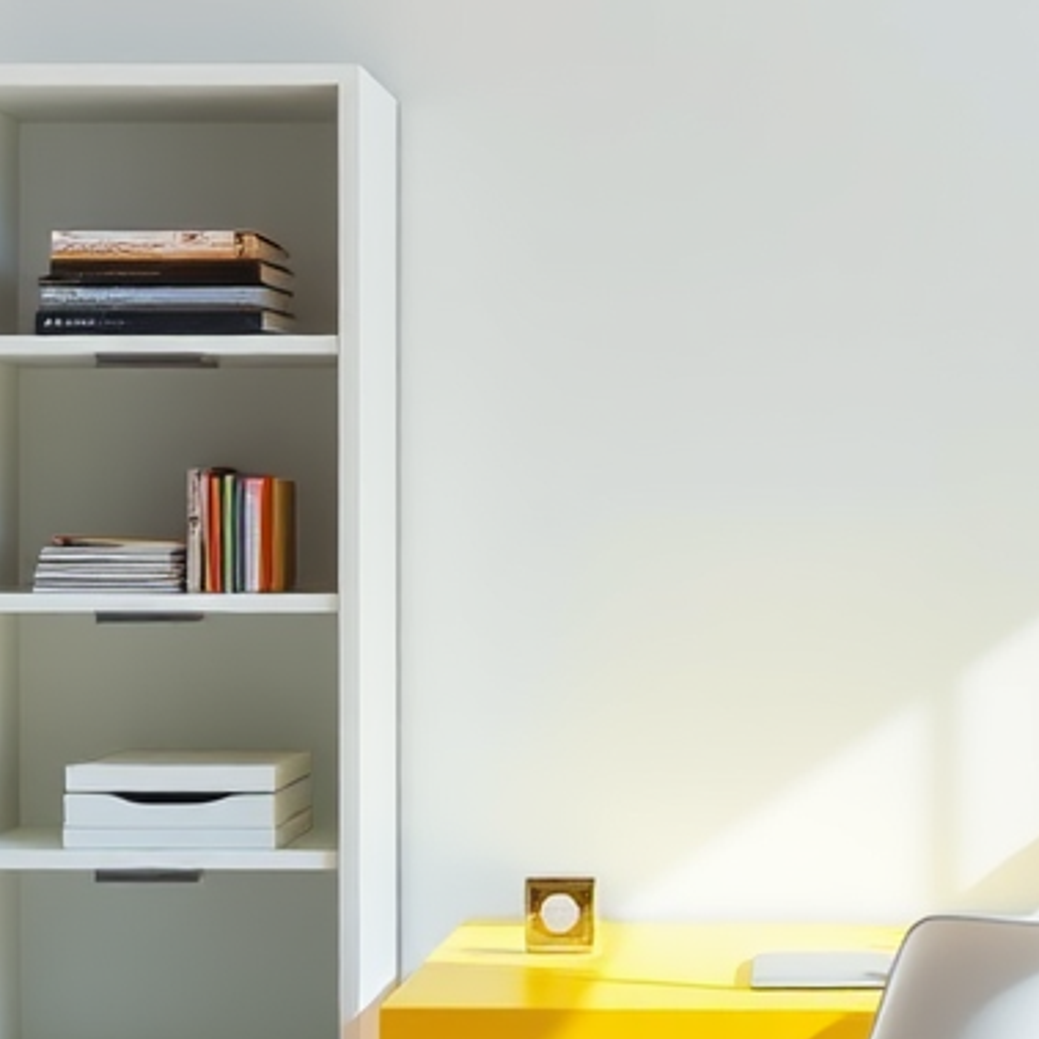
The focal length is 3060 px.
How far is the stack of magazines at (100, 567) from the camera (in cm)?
458.2
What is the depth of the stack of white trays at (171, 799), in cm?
455.1
